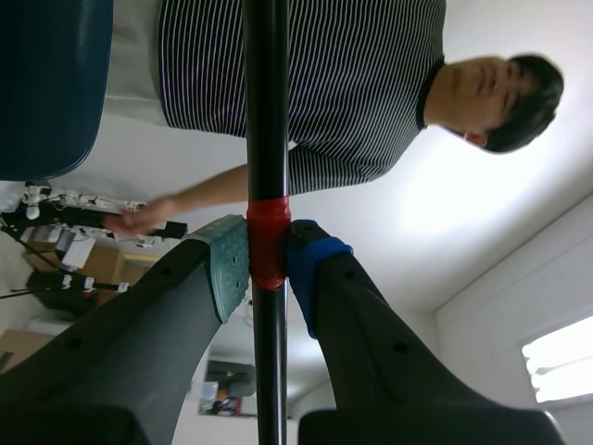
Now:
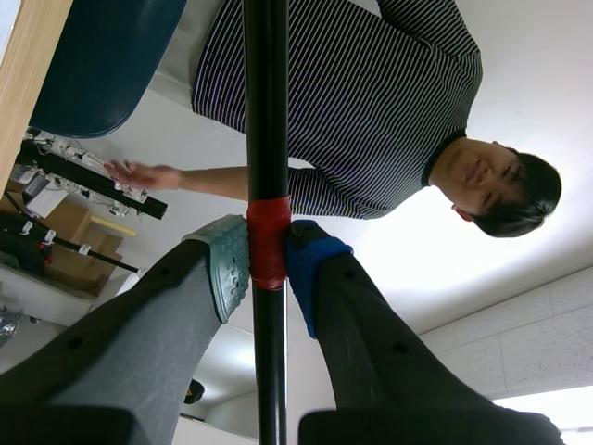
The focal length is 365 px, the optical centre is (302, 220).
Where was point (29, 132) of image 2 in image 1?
[41, 193]
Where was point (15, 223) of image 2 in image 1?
[55, 280]
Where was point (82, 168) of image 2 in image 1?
[98, 212]
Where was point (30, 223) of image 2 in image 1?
[68, 277]
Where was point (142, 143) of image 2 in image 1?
[146, 172]
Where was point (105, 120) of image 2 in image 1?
[68, 154]
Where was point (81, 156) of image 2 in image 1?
[93, 201]
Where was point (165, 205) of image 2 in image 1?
[185, 225]
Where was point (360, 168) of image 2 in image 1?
[346, 127]
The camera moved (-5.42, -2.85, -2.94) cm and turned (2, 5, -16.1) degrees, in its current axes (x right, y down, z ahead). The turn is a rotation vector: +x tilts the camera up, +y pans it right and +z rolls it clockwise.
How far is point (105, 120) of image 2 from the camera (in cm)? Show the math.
Same point in image 1: (68, 154)
Lens distortion: small
With the camera's turn undone = (68, 154) rotated by (-2, -5, 16.1) degrees = (51, 94)
Parallax in x = 51 − 105 = -54 px
Pixels from centre = 51 − 302 = -251 px
Depth = (focal length × move right − pixels from centre × move ahead) ÷ parallax = (365 × (-5.42) − (-251) × (-2.94)) ÷ (-54) = (-1978.3 − 737.94) ÷ (-54) = -2716.24 ÷ (-54) = 50.3 cm
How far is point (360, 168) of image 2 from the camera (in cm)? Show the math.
Same point in image 1: (346, 127)
Lens distortion: small
With the camera's turn undone = (346, 127) rotated by (-2, -5, 16.1) degrees = (336, 152)
Parallax in x = 336 − 360 = -24 px
Pixels from centre = 336 − 302 = 34 px
Depth = (focal length × move right − pixels from centre × move ahead) ÷ parallax = (365 × (-5.42) − 34 × (-2.94)) ÷ (-24) = (-1978.3 − (-99.96)) ÷ (-24) = -1878.34 ÷ (-24) = 78.3 cm
